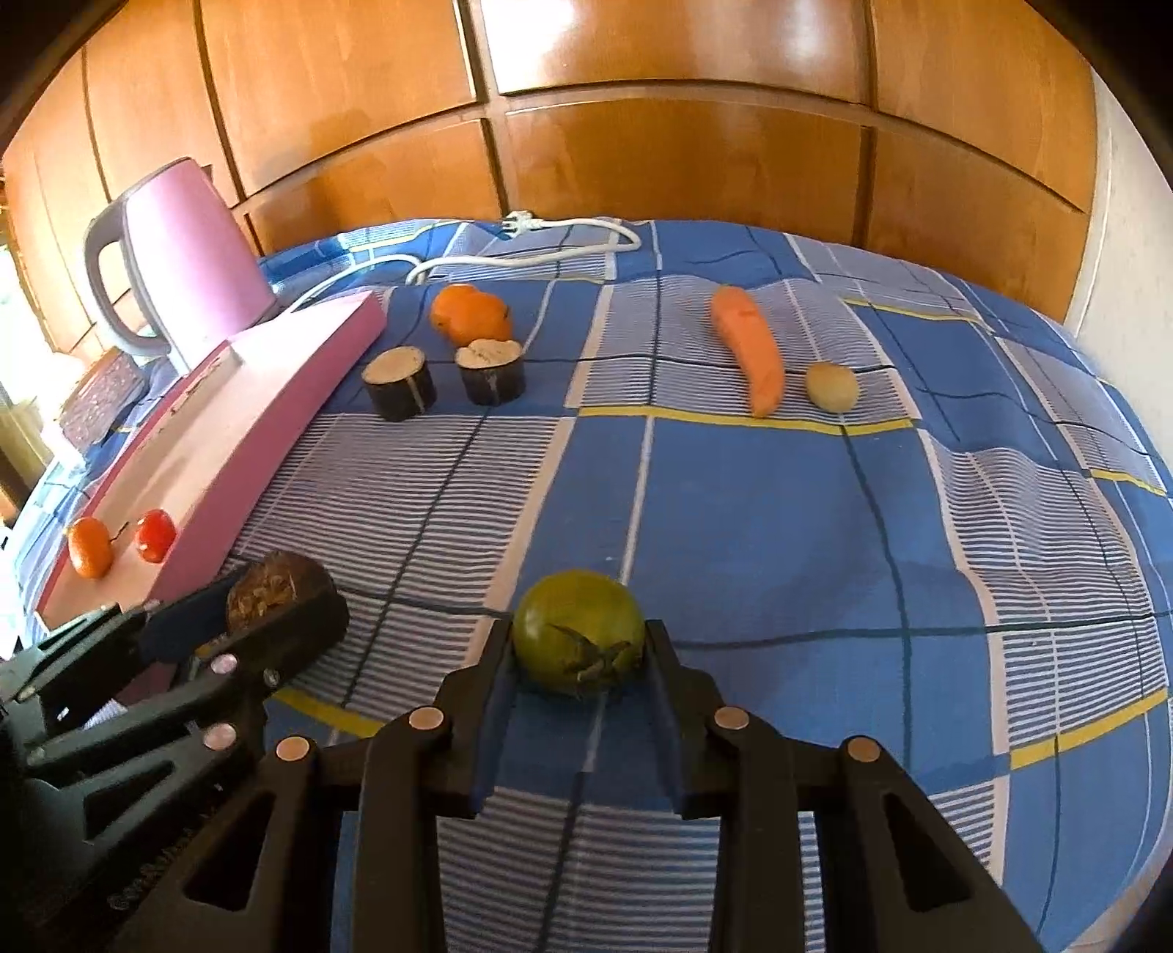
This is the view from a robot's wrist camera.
Looking at the green tomato, how wide is it? Report lengths in m. 0.032
Depth comparison between the green tomato and the blue checked cloth at 935,570: which is farther? blue checked cloth
Report the depth value at the carrot. Report lengths in m. 0.212
